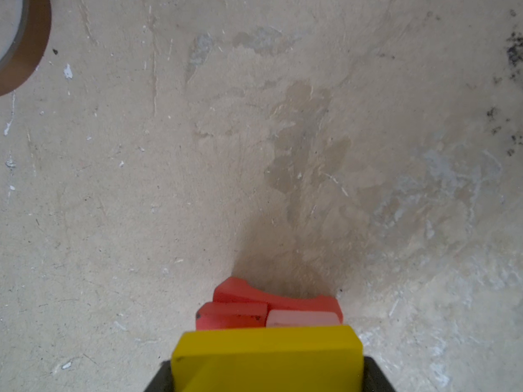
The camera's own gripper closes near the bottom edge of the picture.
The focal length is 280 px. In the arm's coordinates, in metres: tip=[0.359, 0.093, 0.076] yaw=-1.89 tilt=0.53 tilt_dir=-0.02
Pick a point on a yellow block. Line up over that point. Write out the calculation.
Yellow block: at (261, 383)
Going straight down, the gripper lands at: (259, 379)
Offset right in the picture ~ 0.004 m
Offset up in the picture ~ 0.011 m
Picture right, in the arm's axes = (cos(yaw), sin(yaw)) = (cos(-1.89), sin(-1.89)) = (-0.314, -0.949)
Picture up, in the arm's axes = (-sin(yaw), cos(yaw)) = (0.949, -0.314)
Move = offset right * picture right + offset up * picture up = 0.004 * (-0.314, -0.949) + 0.011 * (0.949, -0.314) = (0.009, -0.007) m
Goal = tip + move = (0.359, 0.093) + (0.009, -0.007) = (0.368, 0.086) m
Length of the move = sqrt(0.009**2 + (-0.007)**2) = 0.011 m
Lined up before the move (within 0.02 m)? 0.011 < 0.02, so yes
